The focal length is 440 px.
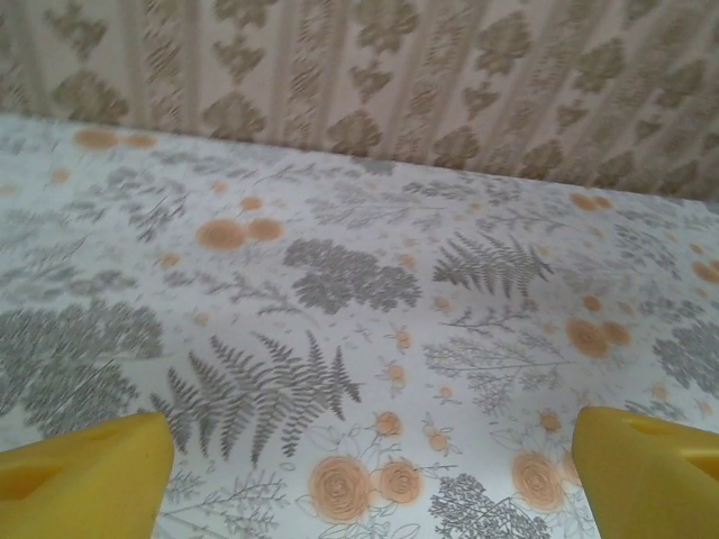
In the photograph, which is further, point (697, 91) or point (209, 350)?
point (697, 91)

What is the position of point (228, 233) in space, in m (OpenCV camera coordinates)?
(-0.125, -0.034, 0.405)

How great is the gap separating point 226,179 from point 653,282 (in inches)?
20.32

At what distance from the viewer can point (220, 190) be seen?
17.39 inches

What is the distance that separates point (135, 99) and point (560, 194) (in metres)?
0.549

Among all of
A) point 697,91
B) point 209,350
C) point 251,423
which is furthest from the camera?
point 697,91

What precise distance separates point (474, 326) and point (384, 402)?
0.126 meters

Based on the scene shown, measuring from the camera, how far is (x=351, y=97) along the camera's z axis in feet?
1.633

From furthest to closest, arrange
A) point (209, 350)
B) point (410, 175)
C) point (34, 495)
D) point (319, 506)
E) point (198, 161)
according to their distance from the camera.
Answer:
point (410, 175), point (198, 161), point (209, 350), point (319, 506), point (34, 495)

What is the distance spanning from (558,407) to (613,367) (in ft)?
0.299

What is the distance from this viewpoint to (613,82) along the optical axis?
556 mm

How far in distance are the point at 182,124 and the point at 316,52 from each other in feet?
0.549

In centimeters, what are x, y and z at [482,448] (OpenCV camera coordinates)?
(8.8, 13.2, 32.3)

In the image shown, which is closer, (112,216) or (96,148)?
(112,216)

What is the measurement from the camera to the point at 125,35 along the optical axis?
407 millimetres

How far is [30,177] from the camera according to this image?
0.388m

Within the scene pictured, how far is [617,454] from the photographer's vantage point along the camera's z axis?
0.255 ft

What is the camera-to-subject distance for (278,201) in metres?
0.452

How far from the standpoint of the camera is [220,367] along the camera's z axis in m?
0.313

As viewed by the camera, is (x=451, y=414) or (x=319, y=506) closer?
(x=319, y=506)

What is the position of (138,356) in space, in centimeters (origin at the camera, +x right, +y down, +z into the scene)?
(-15.6, 6.0, 30.3)

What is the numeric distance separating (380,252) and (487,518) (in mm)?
246

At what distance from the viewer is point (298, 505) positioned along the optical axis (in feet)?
0.870
